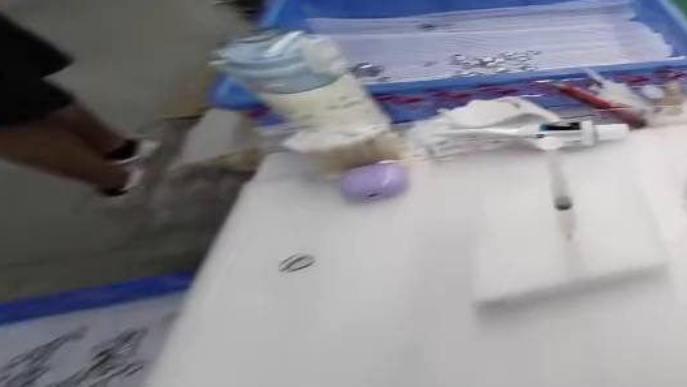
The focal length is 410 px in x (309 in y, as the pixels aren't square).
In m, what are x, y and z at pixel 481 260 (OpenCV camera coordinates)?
(0.083, 0.071, 0.350)

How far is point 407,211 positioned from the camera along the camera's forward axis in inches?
17.53

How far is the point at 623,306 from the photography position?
0.886ft

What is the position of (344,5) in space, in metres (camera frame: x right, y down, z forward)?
(-0.010, -0.388, 0.808)

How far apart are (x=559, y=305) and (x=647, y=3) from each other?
669 millimetres

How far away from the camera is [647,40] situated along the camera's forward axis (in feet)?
1.831

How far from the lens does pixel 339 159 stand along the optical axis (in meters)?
0.495

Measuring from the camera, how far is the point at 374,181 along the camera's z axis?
0.497 meters

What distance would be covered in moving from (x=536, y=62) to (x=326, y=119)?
31.1 centimetres

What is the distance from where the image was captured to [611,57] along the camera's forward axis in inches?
21.69

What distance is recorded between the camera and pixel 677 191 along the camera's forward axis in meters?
0.318

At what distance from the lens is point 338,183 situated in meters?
0.531

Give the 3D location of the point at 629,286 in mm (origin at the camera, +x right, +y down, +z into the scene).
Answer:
(172, 96, 271)

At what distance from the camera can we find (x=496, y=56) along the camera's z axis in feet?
2.099
